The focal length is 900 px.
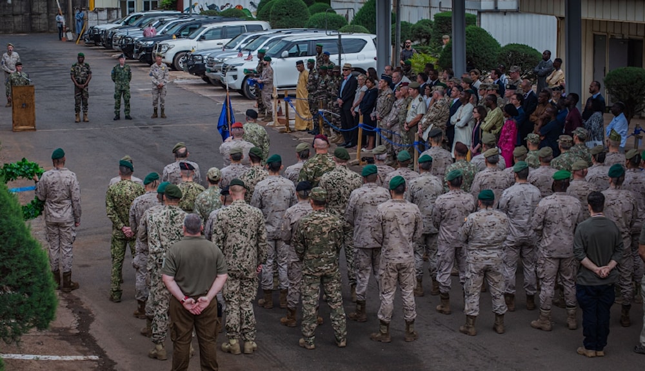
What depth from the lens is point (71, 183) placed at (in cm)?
1190

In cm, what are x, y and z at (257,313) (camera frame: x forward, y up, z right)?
(1116, -159, -81)

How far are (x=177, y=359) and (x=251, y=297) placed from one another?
56.0 inches

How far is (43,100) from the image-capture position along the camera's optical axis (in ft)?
94.4

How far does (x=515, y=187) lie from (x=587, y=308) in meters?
2.10

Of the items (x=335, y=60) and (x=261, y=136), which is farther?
(x=335, y=60)

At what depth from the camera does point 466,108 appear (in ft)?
53.5

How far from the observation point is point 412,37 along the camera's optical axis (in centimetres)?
3303

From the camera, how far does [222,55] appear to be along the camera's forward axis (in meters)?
30.2

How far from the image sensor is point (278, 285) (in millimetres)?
11922

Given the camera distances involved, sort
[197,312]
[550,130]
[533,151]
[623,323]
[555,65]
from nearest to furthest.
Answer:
[197,312] < [623,323] < [533,151] < [550,130] < [555,65]

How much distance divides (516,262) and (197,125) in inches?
553

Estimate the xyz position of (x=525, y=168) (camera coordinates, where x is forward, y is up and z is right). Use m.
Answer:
(11.16, 0.21, 2.53)

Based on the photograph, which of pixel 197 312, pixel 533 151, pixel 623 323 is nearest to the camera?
pixel 197 312

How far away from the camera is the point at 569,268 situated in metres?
10.6

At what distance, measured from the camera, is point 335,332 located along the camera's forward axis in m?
10.0

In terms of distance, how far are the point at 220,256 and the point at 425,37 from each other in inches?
1005

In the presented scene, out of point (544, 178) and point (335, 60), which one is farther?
point (335, 60)

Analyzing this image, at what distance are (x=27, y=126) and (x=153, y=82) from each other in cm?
355

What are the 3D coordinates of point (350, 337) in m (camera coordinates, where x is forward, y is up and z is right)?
(10.37, -1.76, 0.32)

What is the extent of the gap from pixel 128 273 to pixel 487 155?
5278mm

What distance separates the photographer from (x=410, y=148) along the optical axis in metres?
17.8

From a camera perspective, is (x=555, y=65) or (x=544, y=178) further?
(x=555, y=65)
